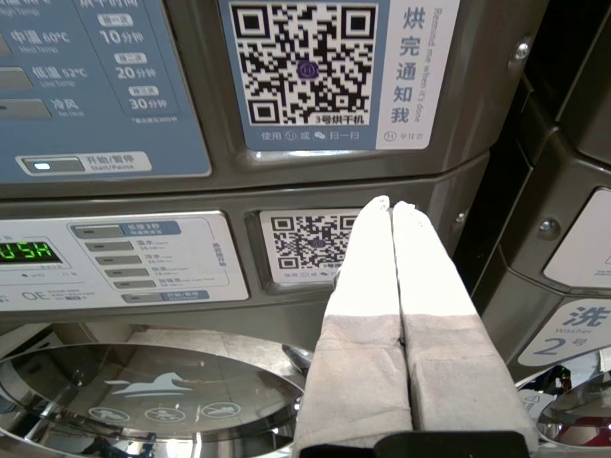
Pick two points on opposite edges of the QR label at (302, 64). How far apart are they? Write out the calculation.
True size: about 6.5 cm
Endpoints: (238, 64), (374, 65)
Size in the image = sqrt((374 - 238)^2 + (65 - 64)^2) = 136 px
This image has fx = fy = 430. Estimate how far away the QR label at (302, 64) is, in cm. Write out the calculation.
Depth = focal length * true size / size in the image = 430 * 6.5 / 136 = 20.6 cm
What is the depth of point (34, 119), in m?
0.205
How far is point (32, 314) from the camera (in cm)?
34.3
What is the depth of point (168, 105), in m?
0.208
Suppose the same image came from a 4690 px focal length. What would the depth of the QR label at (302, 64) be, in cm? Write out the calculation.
Depth = focal length * true size / size in the image = 4690 * 6.5 / 136 = 224.2 cm
